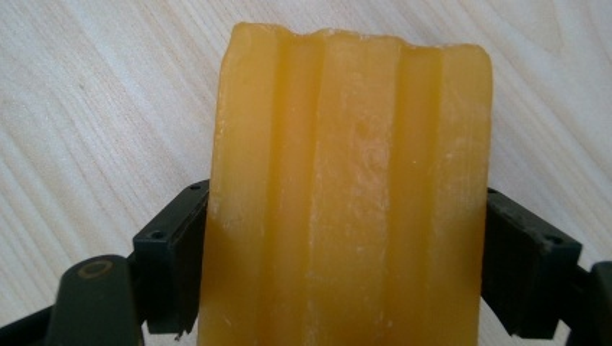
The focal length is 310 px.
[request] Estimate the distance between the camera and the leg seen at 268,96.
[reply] leg not found
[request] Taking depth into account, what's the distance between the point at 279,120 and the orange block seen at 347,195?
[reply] approximately 0.9 inches
